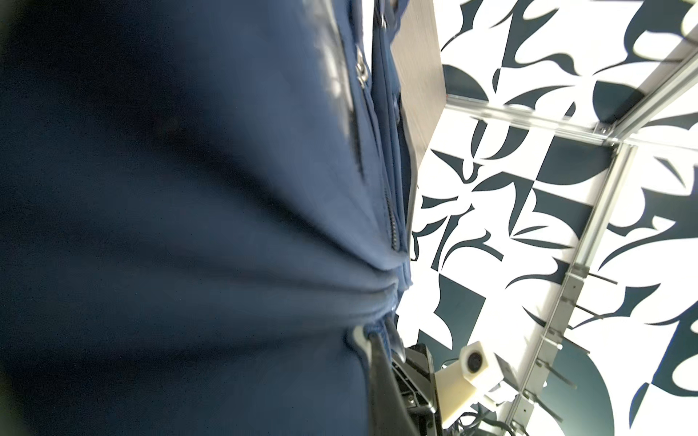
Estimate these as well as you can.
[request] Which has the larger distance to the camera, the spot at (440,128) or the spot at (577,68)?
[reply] The spot at (440,128)
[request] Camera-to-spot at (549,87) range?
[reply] Approx. 58 cm
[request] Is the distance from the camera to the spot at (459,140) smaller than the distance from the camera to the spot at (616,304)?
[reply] Nope
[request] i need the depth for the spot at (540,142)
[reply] Approx. 68 cm
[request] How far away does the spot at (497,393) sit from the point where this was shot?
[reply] Approx. 23 cm
